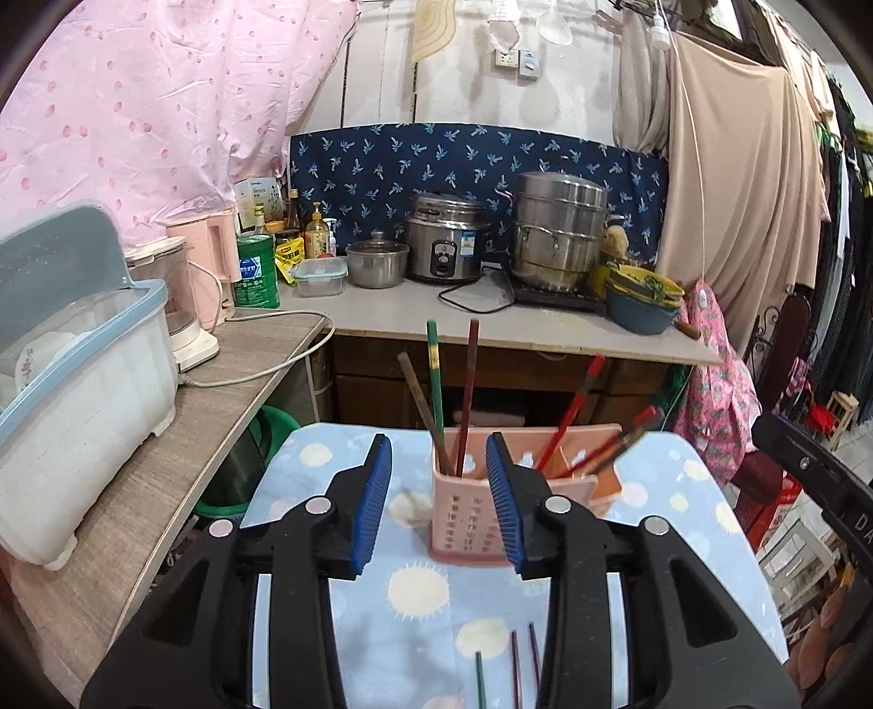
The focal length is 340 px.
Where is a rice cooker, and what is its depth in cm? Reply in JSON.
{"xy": [447, 225], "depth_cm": 89.0}
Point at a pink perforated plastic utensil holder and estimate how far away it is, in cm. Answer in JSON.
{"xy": [465, 533], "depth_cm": 28.0}
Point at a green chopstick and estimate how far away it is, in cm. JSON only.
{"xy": [435, 385], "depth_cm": 26.9}
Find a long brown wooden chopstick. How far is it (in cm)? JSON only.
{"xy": [404, 360], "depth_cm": 25.0}
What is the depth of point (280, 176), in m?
1.062
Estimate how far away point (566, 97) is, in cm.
95.8
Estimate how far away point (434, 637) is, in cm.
23.0
